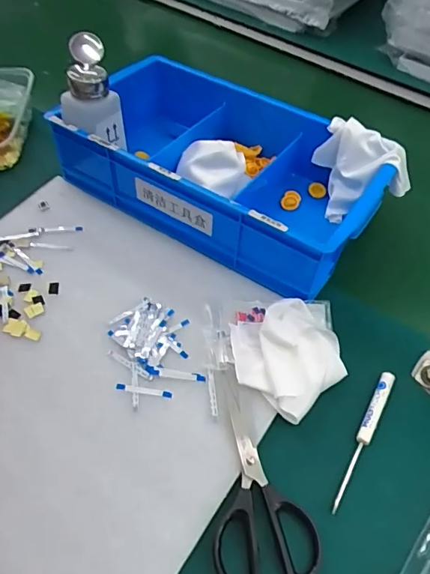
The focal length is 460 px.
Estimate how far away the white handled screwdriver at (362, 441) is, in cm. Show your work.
Opposite edges: (390, 372), (331, 514)
True size across the line of sight: about 12.9 cm
Apparent size = sqrt((390 - 331)^2 + (514 - 372)^2) = 154 px
Distance from the camera = focal length * true size / apparent size = 460 * 12.9 / 154 = 38.5 cm
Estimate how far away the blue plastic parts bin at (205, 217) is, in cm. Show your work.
Opposite edges: (48, 111), (336, 264)
True size across the line of sight: about 38.8 cm
Apparent size = sqrt((336 - 48)^2 + (264 - 111)^2) = 326 px
Distance from the camera = focal length * true size / apparent size = 460 * 38.8 / 326 = 54.7 cm
